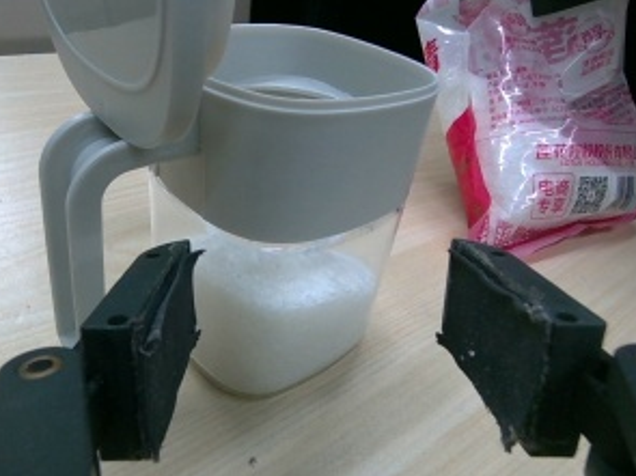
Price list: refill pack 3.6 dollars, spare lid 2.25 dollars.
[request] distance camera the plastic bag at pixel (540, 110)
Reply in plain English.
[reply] Close to 27.3 centimeters.
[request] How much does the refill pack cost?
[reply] 3.6 dollars
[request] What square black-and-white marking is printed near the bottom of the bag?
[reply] A QR code
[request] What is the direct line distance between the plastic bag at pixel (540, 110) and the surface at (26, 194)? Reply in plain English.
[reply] About 28.7 centimeters.
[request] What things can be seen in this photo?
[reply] A clear and grey container with a handle, a plastic bag, a table and two black gripper fingers.
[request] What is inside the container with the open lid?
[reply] White grains or crystals
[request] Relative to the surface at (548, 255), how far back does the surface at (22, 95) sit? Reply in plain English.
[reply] by 7.4 centimeters
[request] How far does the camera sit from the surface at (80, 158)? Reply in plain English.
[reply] About 10.9 centimeters.
